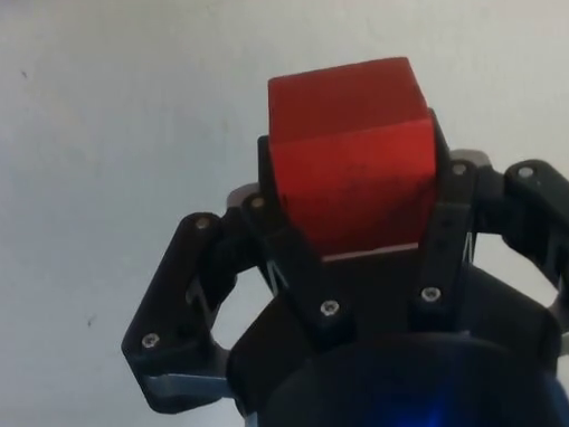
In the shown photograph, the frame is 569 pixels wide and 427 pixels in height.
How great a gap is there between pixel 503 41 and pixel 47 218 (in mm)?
354

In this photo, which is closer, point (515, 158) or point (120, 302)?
point (515, 158)

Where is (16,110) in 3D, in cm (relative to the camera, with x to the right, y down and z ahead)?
(-17.8, -6.9, 45.4)

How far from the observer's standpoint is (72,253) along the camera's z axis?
21.53 inches

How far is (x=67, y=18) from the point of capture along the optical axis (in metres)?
0.419

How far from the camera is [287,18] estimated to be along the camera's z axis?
439 millimetres

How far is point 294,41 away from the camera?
450 mm

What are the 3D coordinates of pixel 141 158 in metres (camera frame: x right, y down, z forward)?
(-0.104, -0.040, 0.494)

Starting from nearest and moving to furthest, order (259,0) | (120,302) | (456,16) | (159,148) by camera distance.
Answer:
(259,0)
(456,16)
(159,148)
(120,302)

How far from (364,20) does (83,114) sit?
19.7 cm

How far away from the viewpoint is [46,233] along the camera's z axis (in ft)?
1.734

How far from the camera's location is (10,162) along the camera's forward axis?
0.481 m

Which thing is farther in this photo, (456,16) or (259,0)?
(456,16)

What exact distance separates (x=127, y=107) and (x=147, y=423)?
1.307ft

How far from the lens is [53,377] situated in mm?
652

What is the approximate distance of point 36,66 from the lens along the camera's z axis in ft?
1.430

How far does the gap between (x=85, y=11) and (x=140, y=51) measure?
4.0 cm

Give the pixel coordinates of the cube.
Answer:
(352,154)
